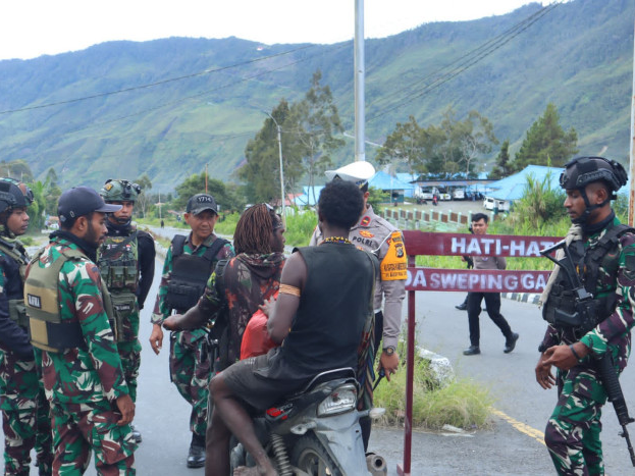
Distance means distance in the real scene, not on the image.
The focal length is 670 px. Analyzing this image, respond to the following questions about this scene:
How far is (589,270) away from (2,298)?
3196mm

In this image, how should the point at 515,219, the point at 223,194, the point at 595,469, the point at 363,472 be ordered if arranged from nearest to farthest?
the point at 363,472
the point at 595,469
the point at 515,219
the point at 223,194

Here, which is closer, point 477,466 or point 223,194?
point 477,466

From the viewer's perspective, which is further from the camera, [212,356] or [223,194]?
[223,194]

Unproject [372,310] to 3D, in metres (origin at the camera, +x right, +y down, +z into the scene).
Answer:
(0.26, 0.34, 3.13)

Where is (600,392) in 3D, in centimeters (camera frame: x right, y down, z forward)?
(143, 78, 340)

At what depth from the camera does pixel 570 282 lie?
11.5 feet

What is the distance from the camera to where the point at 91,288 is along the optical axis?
3157 millimetres

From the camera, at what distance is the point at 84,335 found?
3180 mm

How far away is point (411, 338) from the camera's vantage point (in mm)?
4261

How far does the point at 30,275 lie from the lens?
3228 millimetres

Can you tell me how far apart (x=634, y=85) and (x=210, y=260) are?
17.2 m

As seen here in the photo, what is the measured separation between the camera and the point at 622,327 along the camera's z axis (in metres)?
3.27

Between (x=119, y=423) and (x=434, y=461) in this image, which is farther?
(x=434, y=461)

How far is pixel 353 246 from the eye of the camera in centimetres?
302

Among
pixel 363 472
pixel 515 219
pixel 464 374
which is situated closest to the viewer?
pixel 363 472

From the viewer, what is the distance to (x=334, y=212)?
3.05m

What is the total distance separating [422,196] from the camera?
70.4 meters

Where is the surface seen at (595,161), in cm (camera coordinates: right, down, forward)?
(145, -40, 351)

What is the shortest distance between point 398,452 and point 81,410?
2.53 meters

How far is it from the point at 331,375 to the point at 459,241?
187 centimetres

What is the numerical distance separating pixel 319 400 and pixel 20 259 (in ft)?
6.87

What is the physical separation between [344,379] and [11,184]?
2.41 metres
